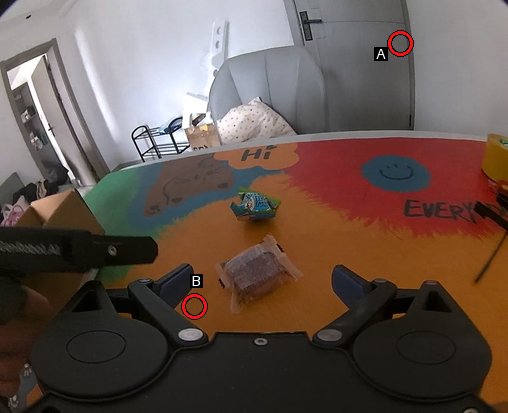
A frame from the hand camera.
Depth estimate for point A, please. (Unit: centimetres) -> Approximately 114.5 centimeters.
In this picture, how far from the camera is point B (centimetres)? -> I'd say 19.0 centimeters.
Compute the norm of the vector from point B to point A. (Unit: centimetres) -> I'd say 188.7 centimeters.
